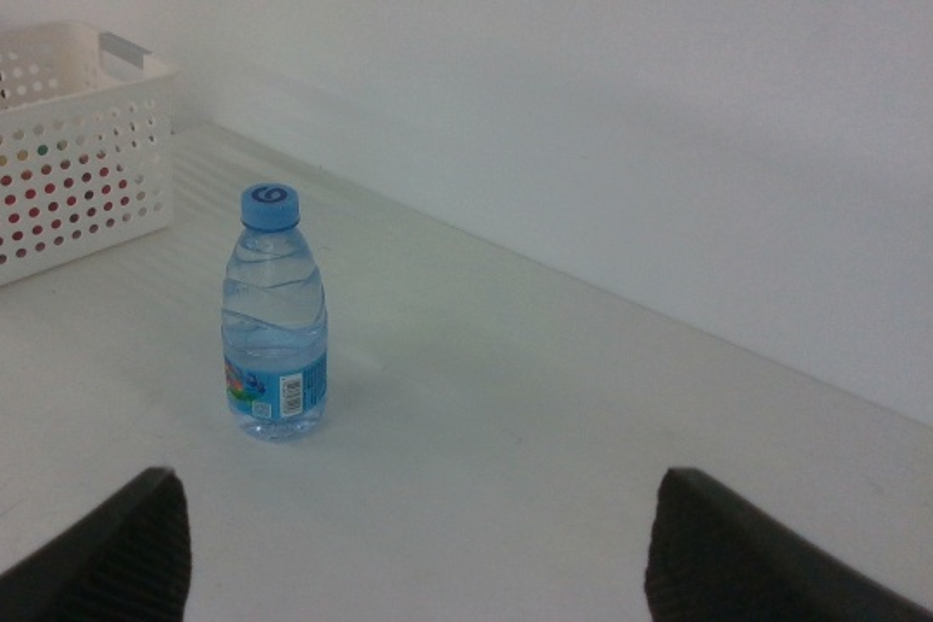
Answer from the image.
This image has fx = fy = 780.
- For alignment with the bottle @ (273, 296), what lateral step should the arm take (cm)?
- My estimate is 7.0 cm to the left.
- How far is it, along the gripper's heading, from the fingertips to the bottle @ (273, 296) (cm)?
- About 31.5 cm.
